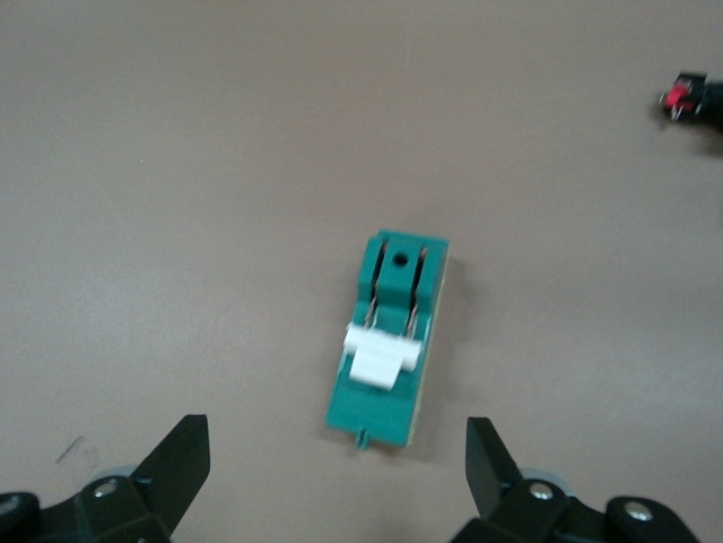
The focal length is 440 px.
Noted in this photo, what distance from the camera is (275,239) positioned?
30.7cm

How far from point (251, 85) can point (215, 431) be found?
28.1 cm

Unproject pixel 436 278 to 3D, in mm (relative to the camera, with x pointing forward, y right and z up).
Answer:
(232, 38, -1)

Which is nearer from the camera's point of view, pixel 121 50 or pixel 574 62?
pixel 574 62

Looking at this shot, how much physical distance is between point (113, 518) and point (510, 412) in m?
0.20

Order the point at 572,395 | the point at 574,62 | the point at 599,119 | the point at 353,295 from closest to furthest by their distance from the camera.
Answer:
the point at 572,395, the point at 353,295, the point at 599,119, the point at 574,62

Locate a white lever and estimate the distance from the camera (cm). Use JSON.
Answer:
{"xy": [382, 356], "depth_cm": 21.5}

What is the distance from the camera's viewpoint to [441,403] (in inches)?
9.69

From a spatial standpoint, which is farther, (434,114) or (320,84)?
(320,84)

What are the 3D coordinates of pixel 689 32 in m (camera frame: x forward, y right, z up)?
(0.331, 0.247, 0.185)

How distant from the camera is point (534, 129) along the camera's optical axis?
12.40 inches

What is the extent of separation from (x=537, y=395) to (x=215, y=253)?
228 mm

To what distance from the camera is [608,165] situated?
0.29m

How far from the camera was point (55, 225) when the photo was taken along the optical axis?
13.43 inches

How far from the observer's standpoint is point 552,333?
254 mm

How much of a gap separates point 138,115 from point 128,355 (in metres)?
0.22

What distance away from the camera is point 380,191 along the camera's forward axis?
1.022 ft

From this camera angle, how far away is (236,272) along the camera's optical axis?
0.987 ft
